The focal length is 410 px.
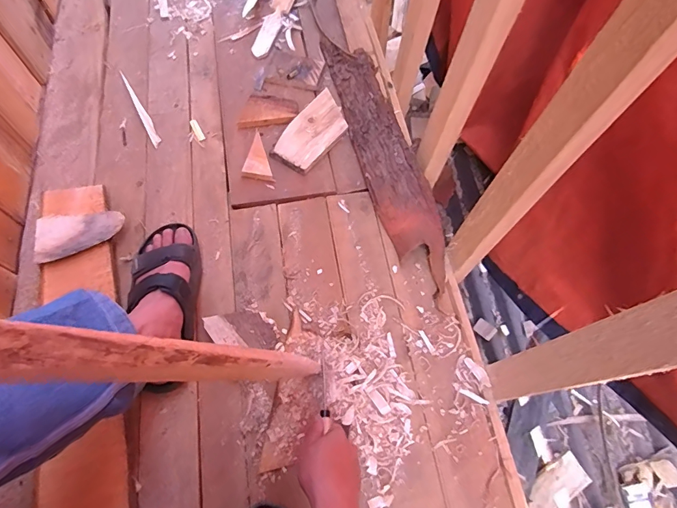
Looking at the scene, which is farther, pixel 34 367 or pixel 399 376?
pixel 399 376

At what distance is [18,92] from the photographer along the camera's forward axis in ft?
2.404

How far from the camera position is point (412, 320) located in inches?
26.03

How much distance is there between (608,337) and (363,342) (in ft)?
1.072

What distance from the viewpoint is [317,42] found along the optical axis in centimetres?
88.7

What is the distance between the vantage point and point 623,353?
376 mm

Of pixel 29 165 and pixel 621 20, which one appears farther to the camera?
pixel 29 165

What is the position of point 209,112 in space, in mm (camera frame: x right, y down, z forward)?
(-258, -282, 803)

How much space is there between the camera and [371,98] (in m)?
0.793

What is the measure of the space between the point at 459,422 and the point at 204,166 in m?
0.606

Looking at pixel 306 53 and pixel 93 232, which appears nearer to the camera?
pixel 93 232

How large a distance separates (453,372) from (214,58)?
0.775m

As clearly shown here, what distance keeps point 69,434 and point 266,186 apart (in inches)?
19.02

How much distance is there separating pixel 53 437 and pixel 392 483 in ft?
1.374

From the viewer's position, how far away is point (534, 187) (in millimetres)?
473

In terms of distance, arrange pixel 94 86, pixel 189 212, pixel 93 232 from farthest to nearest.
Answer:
pixel 94 86, pixel 189 212, pixel 93 232

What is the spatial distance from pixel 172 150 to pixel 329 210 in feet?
1.078

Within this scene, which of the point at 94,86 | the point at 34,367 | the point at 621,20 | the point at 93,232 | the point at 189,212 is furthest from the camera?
the point at 94,86

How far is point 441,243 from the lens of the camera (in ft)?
2.271

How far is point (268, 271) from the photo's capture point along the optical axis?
683 mm

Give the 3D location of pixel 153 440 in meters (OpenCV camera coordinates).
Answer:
(-0.264, 0.267, 0.567)

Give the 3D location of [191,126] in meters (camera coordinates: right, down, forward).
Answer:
(-0.291, -0.251, 0.790)

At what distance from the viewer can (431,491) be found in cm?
56.6
